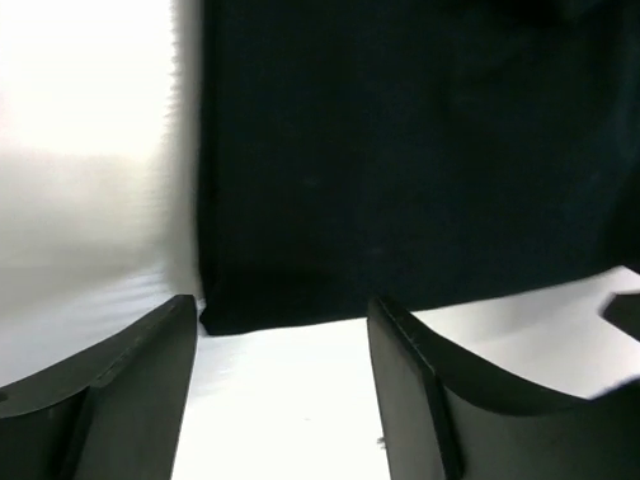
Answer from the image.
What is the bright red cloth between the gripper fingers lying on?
The cloth is black, on a white surface.
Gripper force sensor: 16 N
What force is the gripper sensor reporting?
16 N
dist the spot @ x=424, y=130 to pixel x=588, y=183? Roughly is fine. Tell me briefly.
Around 12 centimeters.
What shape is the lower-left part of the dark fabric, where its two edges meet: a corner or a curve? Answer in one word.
Corner
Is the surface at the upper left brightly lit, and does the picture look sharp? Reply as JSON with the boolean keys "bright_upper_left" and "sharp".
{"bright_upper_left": true, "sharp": false}
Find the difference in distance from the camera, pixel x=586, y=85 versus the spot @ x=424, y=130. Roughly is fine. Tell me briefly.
My estimate is 4 centimeters.
